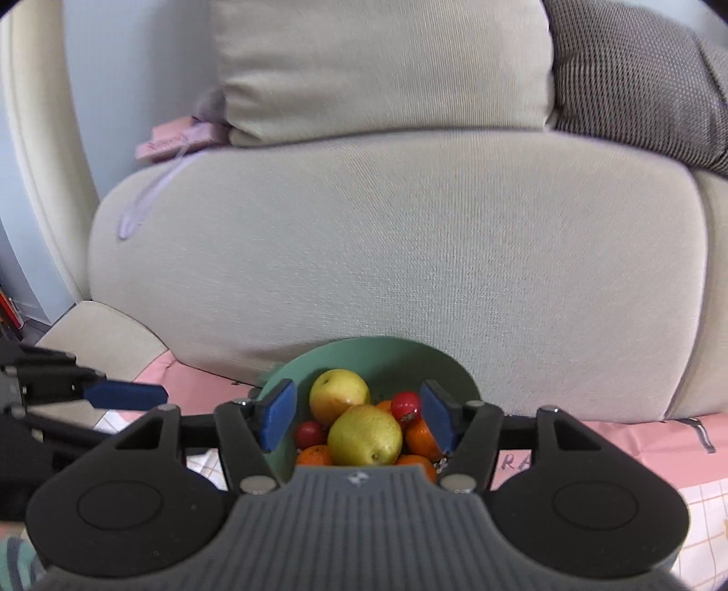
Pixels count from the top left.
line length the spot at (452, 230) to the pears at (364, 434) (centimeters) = 19.6
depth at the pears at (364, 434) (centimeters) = 25.2
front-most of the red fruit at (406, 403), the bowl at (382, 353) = red fruit
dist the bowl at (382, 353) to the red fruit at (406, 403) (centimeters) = 6.6
